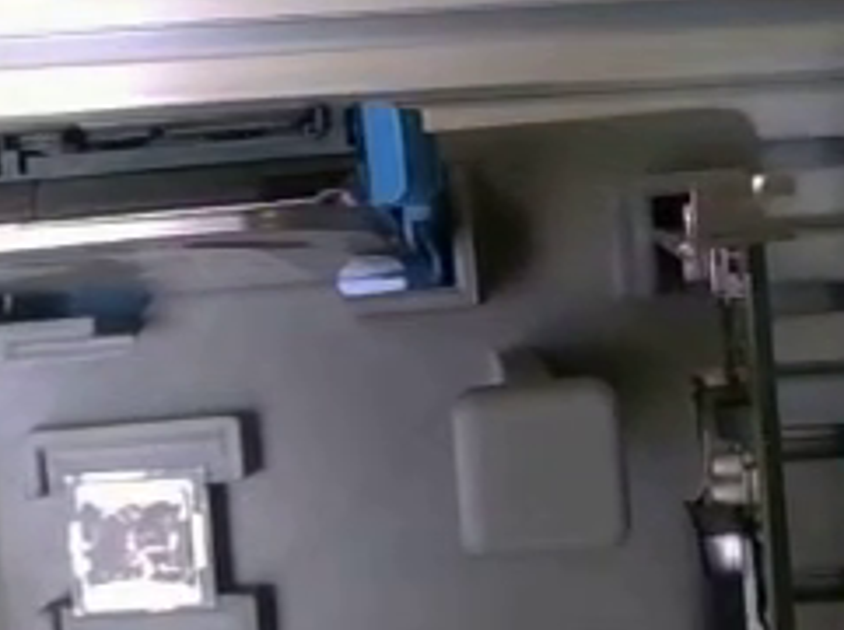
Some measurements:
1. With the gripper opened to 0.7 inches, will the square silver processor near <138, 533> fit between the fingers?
Nope.
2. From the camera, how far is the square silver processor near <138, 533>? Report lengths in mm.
359
